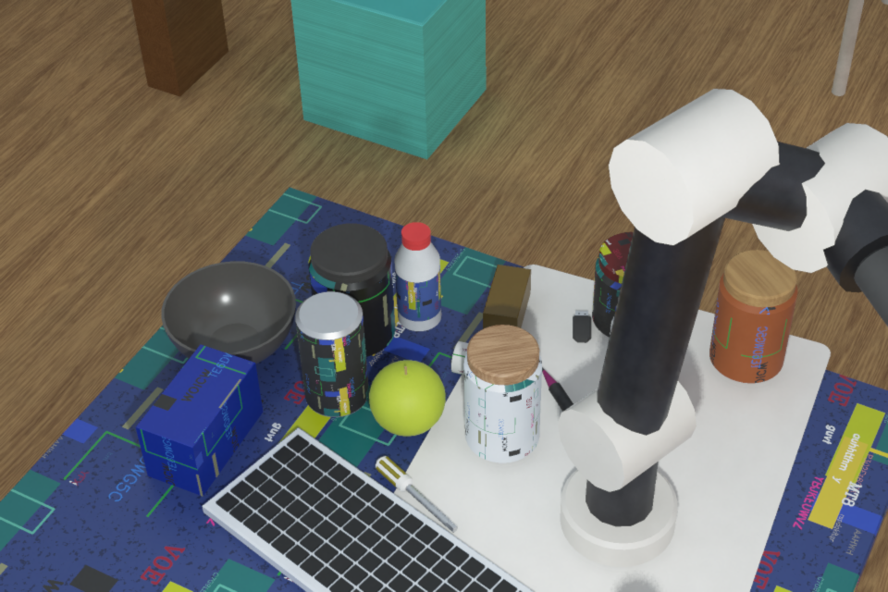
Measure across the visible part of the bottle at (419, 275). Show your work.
True size ≈ 4.7 cm
Opposite edges: (395, 277), (439, 275)
Size in the image = √((439 − 395)² + (277 − 275)²) = 44 px
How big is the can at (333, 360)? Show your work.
True size ≈ 13.2 cm
Opposite edges: (326, 292), (339, 416)
Size in the image = √((339 − 326)² + (416 − 292)²) = 125 px
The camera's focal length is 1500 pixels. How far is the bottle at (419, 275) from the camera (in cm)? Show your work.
Depth = focal length × true size ÷ size in the image = 1500 × 4.7 ÷ 44 = 160.2 cm
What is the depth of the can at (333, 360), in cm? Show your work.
Depth = focal length × true size ÷ size in the image = 1500 × 13.2 ÷ 125 = 158.4 cm
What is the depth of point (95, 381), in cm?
261.1
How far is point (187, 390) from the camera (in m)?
1.465
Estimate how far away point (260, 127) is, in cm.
311.6
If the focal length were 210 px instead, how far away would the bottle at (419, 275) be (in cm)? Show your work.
Depth = focal length × true size ÷ size in the image = 210 × 4.7 ÷ 44 = 22.4 cm
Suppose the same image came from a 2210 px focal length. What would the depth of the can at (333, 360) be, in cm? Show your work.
Depth = focal length × true size ÷ size in the image = 2210 × 13.2 ÷ 125 = 233.4 cm
